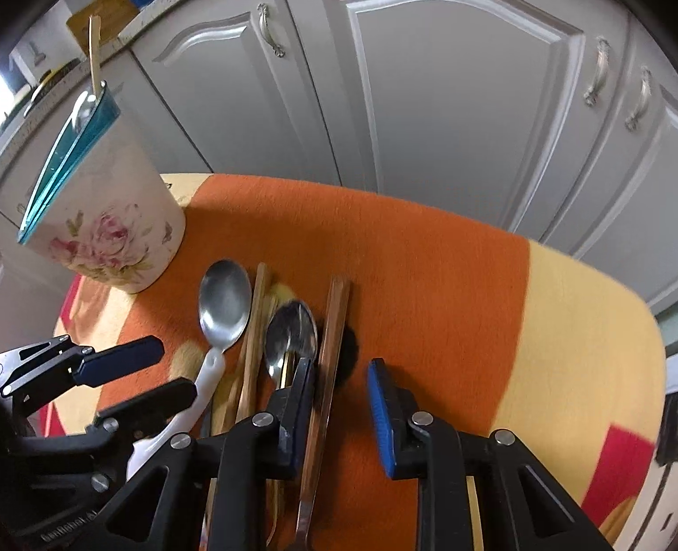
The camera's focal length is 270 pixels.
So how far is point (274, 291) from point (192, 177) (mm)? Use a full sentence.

Point (274, 291) and point (192, 177) sit about 175 millimetres from each other.

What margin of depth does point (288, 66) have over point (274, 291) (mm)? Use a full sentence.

Depth-wise, point (288, 66) exceeds point (274, 291) by 197 millimetres.

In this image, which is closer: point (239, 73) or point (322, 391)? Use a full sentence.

Of point (239, 73) and point (322, 391), the camera is closer to point (322, 391).

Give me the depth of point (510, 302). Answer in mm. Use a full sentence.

Point (510, 302) lies at roughly 124 millimetres from the camera.

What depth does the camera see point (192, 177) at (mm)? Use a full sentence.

The camera is separated from point (192, 177) by 234 millimetres.

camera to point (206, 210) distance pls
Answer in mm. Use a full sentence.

The image puts point (206, 210) at a depth of 203 millimetres.

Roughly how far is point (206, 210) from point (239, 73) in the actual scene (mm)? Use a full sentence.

The estimated distance from point (239, 73) to point (206, 210) is 384 millimetres.

